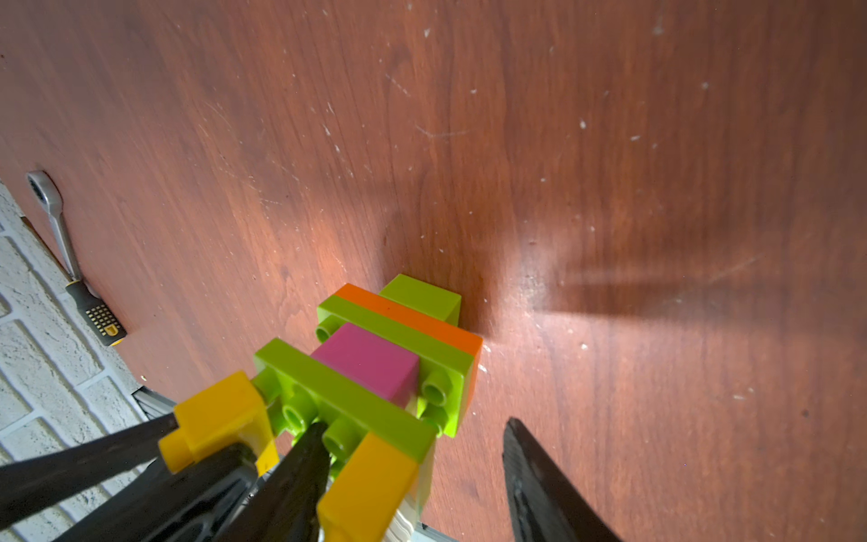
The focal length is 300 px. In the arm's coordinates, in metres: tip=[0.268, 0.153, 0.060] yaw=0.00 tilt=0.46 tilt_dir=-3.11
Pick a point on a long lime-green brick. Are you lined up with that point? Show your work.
Long lime-green brick: at (341, 398)
Where the gripper would land: (437, 406)
Gap right in the picture ≈ -0.019 m
Gap up in the picture ≈ 0.019 m
Picture right, in the arm's axes = (cos(yaw), sin(yaw)) = (cos(0.00), sin(0.00)) = (1.000, 0.000)
Picture up, in the arm's axes = (-sin(yaw), cos(yaw)) = (0.000, 1.000)
Move = gap right × picture right + gap up × picture up = -0.019 × (1.000, 0.000) + 0.019 × (0.000, 1.000) = (-0.019, 0.019) m
Goal = tip + move = (0.268, 0.153) + (-0.019, 0.019) = (0.249, 0.172) m
Distance to move = √((-0.019)² + 0.019²) = 0.027 m
Lined up (within 0.02 m)? 0.027 ≥ 0.02, so no
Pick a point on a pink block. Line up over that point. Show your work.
Pink block: at (359, 354)
Where the gripper would land: (437, 406)
Gap right in the picture ≈ -0.025 m
Gap up in the picture ≈ 0.018 m
Picture right, in the arm's axes = (cos(yaw), sin(yaw)) = (cos(0.00), sin(0.00)) = (1.000, 0.000)
Picture up, in the arm's axes = (-sin(yaw), cos(yaw)) = (0.000, 1.000)
Move = gap right × picture right + gap up × picture up = -0.025 × (1.000, 0.000) + 0.018 × (0.000, 1.000) = (-0.025, 0.018) m
Goal = tip + move = (0.268, 0.153) + (-0.025, 0.018) = (0.243, 0.171) m
Distance to move = √((-0.025)² + 0.018²) = 0.031 m
Lined up already (within 0.02 m)? 0.031 ≥ 0.02, so no
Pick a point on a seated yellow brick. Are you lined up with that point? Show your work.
Seated yellow brick: at (221, 416)
Where the gripper would land: (437, 406)
Gap right in the picture ≈ -0.049 m
Gap up in the picture ≈ 0.013 m (as if seen from straight overhead; perspective puts the point's pixel below the landing spot)
Picture right, in the arm's axes = (cos(yaw), sin(yaw)) = (cos(0.00), sin(0.00)) = (1.000, 0.000)
Picture up, in the arm's axes = (-sin(yaw), cos(yaw)) = (0.000, 1.000)
Move = gap right × picture right + gap up × picture up = -0.049 × (1.000, 0.000) + 0.013 × (0.000, 1.000) = (-0.049, 0.013) m
Goal = tip + move = (0.268, 0.153) + (-0.049, 0.013) = (0.219, 0.166) m
Distance to move = √((-0.049)² + 0.013²) = 0.051 m
Lined up (within 0.02 m)? 0.051 ≥ 0.02, so no
